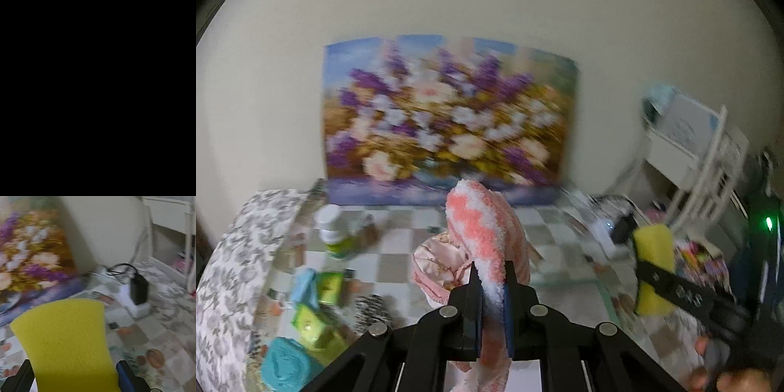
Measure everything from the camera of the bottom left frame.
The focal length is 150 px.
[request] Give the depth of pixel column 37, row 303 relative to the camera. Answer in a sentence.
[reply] The camera is 19.1 in from pixel column 37, row 303.
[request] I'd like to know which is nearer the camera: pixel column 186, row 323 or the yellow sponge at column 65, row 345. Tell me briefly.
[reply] Going with the yellow sponge at column 65, row 345.
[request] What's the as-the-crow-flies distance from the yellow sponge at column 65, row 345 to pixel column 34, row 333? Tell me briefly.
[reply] approx 0.9 in
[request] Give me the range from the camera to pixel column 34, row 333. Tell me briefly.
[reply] 3.7 in from the camera.
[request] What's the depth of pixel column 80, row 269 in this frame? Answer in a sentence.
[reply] It's about 23.8 in away.
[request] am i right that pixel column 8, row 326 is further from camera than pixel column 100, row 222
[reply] no
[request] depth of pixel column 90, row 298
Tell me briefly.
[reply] Approximately 19.3 in.
